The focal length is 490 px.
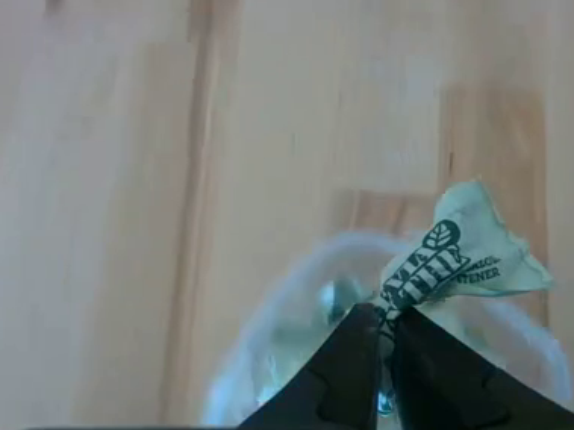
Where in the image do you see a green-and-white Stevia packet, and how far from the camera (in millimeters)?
(458,259), 99 millimeters

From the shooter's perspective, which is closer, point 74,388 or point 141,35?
point 74,388

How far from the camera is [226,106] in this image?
20.9 cm

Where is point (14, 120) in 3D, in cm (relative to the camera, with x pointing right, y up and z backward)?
(-11.2, 3.9, -21.7)

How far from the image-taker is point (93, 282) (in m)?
0.195

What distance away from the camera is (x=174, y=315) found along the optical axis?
0.619 feet

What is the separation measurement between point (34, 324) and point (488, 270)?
6.67 inches

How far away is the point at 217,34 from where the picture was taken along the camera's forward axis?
0.218 m

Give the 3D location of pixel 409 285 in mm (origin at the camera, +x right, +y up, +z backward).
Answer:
(26, -15, -102)

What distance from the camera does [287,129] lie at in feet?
0.668

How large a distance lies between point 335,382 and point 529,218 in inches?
5.76

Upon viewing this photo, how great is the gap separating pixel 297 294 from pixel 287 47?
10.5 centimetres

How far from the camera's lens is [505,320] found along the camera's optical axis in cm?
17.4

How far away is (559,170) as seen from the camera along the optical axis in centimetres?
18.7

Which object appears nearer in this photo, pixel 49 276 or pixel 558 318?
pixel 558 318

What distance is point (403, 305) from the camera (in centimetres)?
10.1

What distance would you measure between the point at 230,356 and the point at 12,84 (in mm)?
148

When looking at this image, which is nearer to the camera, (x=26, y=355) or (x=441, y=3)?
(x=26, y=355)
